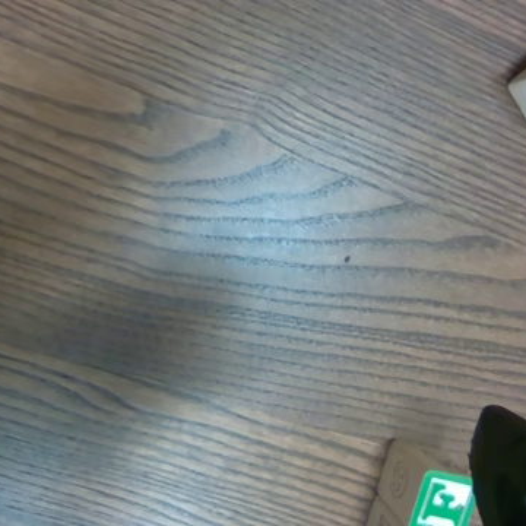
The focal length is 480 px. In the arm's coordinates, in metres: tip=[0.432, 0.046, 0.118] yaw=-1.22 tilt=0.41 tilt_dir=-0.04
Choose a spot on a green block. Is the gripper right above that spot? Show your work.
Green block: at (444, 488)
Going straight down, the gripper lands at: (172, 316)
Error right in the picture ≈ 0.122 m
Error up in the picture ≈ -0.076 m
Picture right, in the arm's axes = (cos(yaw), sin(yaw)) = (cos(-1.22), sin(-1.22)) = (0.344, -0.939)
Picture up, in the arm's axes = (-sin(yaw), cos(yaw)) = (0.939, 0.344)
Move = error right · picture right + error up · picture up = 0.122 · (0.344, -0.939) + (-0.076) · (0.939, 0.344) = (-0.029, -0.141) m
Goal = tip + move = (0.432, 0.046) + (-0.029, -0.141) = (0.403, -0.095) m
Distance to move = √((-0.029)² + (-0.141)²) = 0.144 m
Lined up (within 0.02 m)? 0.144 ≥ 0.02, so no
